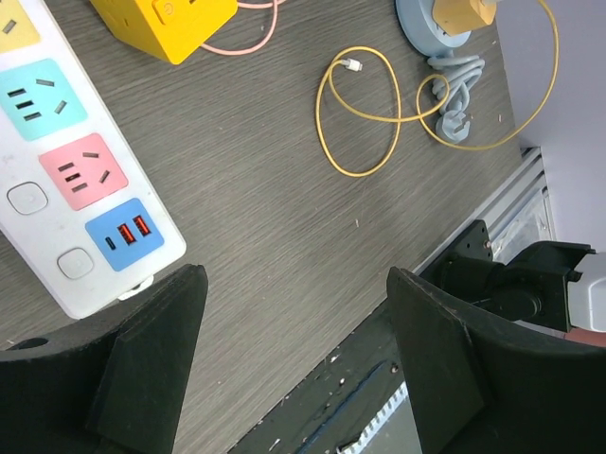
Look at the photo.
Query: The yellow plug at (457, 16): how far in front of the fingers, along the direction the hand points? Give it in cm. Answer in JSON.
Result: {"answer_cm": 30.5}
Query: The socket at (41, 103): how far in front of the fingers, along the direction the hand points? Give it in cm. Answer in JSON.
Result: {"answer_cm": 9.3}
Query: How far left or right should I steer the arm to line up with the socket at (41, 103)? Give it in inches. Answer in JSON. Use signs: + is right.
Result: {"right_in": -5.2}
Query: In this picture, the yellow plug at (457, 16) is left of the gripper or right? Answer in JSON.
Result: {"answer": "right"}
